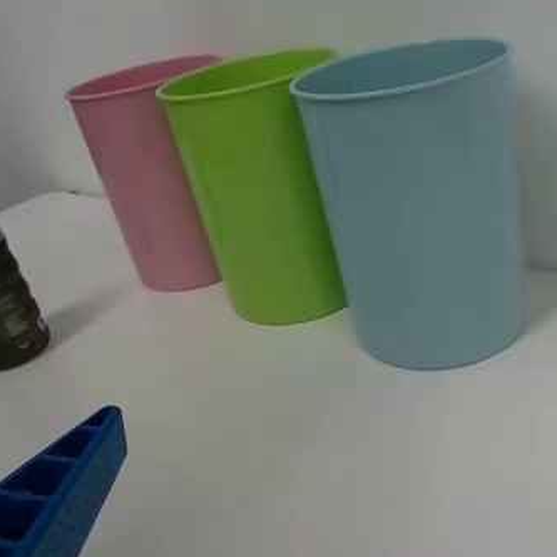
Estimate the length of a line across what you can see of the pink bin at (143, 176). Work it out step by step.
Real span ~ 25.2 cm
Edges: (142, 66), (145, 285)
Span in pixels = sqrt((145 - 142)**2 + (285 - 66)**2) = 219 px
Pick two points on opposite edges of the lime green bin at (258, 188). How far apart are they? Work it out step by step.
Real span ~ 26.1 cm
Edges: (244, 56), (257, 324)
Span in pixels = sqrt((257 - 244)**2 + (324 - 56)**2) = 268 px
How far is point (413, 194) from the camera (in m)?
0.44
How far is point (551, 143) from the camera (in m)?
0.56
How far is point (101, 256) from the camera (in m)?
0.84
